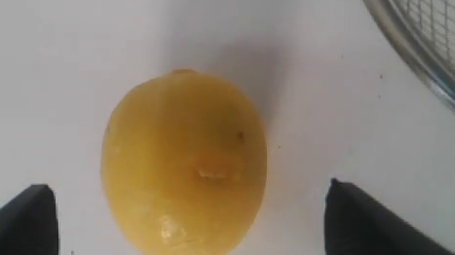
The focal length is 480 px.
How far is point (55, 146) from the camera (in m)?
0.234
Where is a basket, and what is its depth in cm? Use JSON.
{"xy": [398, 37], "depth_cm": 12.4}
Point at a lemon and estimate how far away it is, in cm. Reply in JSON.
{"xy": [185, 166], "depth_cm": 14.9}
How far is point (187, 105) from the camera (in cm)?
15.6
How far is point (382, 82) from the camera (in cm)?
18.5
